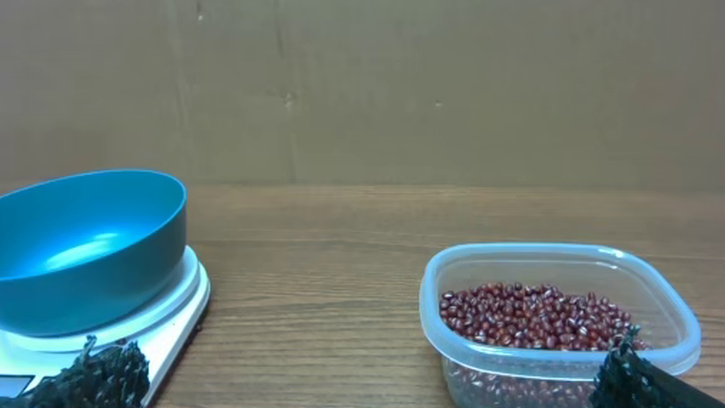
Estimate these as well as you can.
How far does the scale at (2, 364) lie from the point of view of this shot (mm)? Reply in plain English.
About 317 mm.
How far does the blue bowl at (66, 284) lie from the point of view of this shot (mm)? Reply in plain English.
About 285 mm.
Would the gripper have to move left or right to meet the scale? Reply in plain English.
The scale? left.
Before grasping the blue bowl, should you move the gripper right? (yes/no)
No
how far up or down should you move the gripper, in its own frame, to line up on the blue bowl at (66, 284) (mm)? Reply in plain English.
The gripper should go 93 mm down.
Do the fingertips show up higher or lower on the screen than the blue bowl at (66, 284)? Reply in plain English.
In the picture, the fingertips appear lower than the blue bowl at (66, 284).
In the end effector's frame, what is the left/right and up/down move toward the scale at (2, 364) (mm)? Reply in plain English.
It's 258 mm left and 162 mm down.
